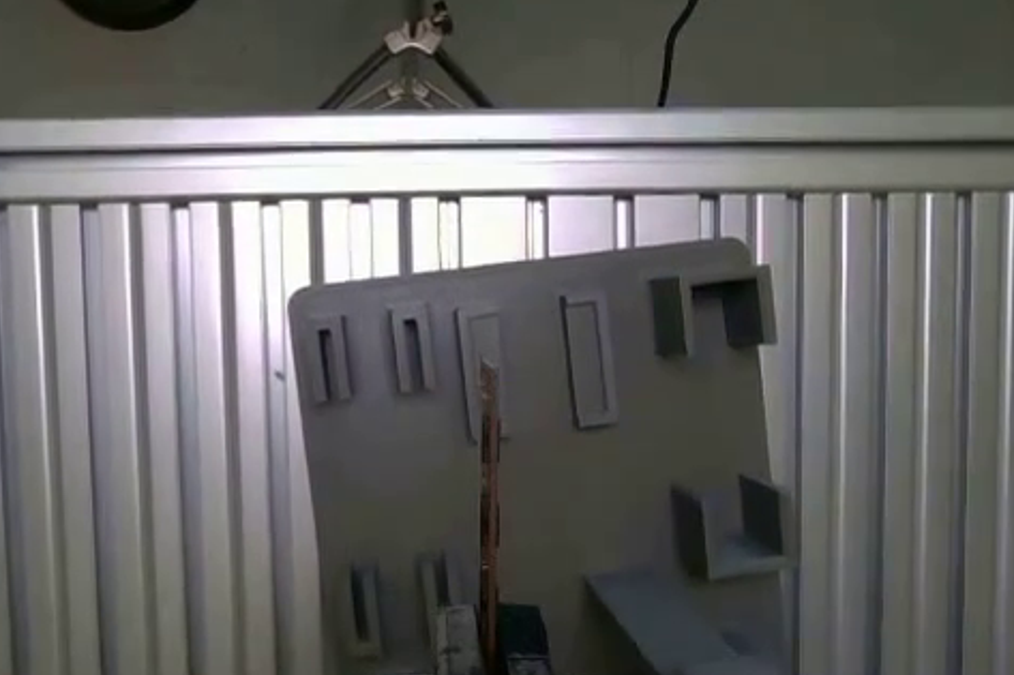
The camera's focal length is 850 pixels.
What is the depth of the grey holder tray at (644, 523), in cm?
38.4
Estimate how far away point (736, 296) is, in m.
0.362
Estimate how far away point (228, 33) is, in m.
1.141
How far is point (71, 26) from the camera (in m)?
1.138
